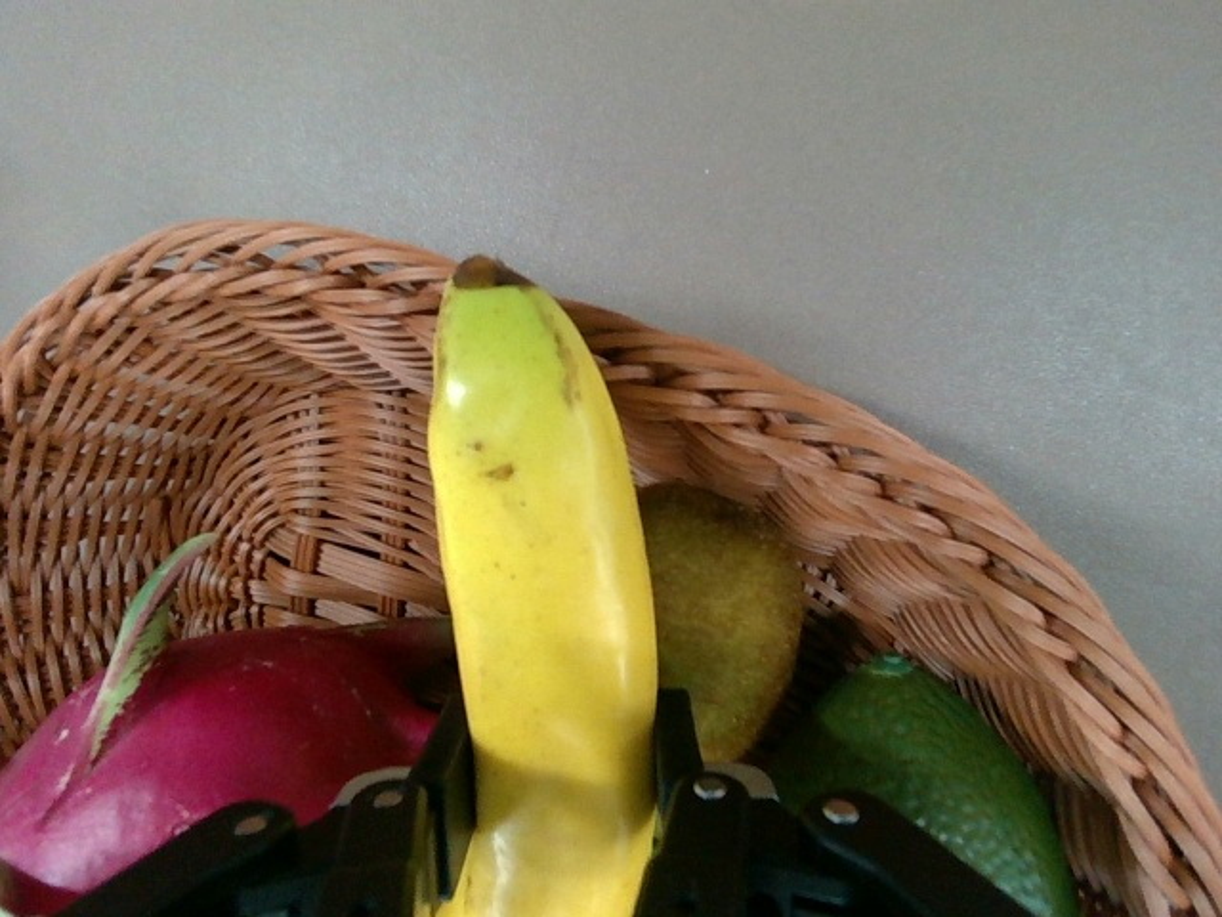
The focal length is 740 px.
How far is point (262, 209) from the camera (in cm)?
25.0
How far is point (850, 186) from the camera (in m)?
0.19
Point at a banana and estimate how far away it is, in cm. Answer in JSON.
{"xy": [545, 568], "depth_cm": 12.9}
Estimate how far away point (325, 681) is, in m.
0.20
